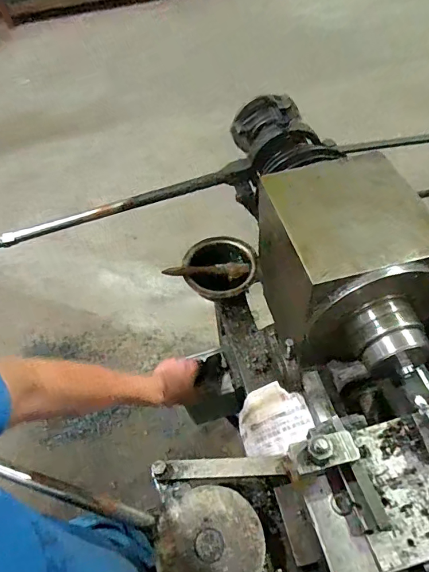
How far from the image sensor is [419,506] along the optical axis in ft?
1.20

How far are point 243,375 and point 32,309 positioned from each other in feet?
4.88

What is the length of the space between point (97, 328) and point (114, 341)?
0.10 m

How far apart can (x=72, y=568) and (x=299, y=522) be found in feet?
0.69

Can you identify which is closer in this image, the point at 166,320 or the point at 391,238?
the point at 391,238

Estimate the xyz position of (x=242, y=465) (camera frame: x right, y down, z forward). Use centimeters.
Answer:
(2.8, 17.9, 42.1)

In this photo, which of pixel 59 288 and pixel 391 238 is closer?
pixel 391 238

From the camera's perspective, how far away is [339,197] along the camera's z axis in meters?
0.46

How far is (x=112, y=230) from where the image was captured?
2.10m

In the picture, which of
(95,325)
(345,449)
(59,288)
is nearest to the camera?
(345,449)

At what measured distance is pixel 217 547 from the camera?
1.259 feet

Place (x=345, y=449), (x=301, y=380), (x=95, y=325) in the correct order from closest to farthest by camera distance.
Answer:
(x=345, y=449), (x=301, y=380), (x=95, y=325)

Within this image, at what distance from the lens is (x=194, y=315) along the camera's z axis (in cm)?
167.4

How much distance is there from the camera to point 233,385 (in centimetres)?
70.3

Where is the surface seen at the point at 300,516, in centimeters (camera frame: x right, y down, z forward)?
(8.2, 22.0, 40.2)

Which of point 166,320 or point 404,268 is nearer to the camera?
point 404,268

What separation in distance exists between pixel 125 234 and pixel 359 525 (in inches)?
74.64

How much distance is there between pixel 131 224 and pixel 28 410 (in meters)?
1.71

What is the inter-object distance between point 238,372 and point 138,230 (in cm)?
151.4

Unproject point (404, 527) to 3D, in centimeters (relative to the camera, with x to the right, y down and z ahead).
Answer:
(16.1, 20.5, 35.8)

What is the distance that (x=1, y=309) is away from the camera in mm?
1940

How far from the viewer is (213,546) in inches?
15.16

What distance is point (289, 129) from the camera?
592 mm
